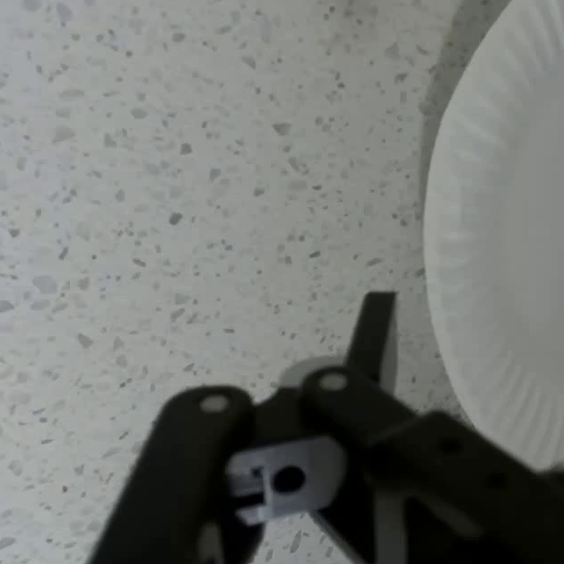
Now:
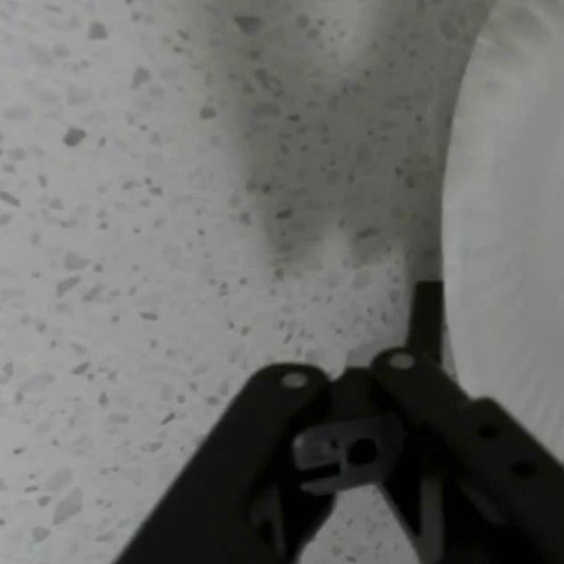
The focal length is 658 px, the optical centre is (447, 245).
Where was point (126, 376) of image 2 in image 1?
[217, 373]
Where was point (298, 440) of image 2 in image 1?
on the gripper
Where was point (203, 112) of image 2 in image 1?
[255, 192]
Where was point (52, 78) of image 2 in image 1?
[159, 183]
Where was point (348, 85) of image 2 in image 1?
[353, 160]
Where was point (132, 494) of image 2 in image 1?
hidden
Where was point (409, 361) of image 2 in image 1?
on the gripper
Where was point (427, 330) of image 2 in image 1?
on the gripper
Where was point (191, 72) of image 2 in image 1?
[246, 166]
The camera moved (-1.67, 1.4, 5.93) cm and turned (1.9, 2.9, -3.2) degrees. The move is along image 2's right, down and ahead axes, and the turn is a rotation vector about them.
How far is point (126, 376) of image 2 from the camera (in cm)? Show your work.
In image 1: (217, 373)
Lens distortion: small
Corrected for the turn = (217, 373) rotated by (-1.9, -2.9, 3.2) degrees = (170, 384)
Shift in x = 170 - 126 = 44 px
Pixels from centre = 170 - 447 = -277 px
Depth = (focal length × move right - pixels from centre × move ahead) / shift = (658 × (-1.67) - (-277) × 5.93) / 44 = (-1098.86 - (-1642.61)) / 44 = 543.75 / 44 = 12.4 cm
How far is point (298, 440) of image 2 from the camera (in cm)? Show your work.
In image 1: it moves with the camera, so can't triangulate
Estimated depth ≈ 10.1 cm
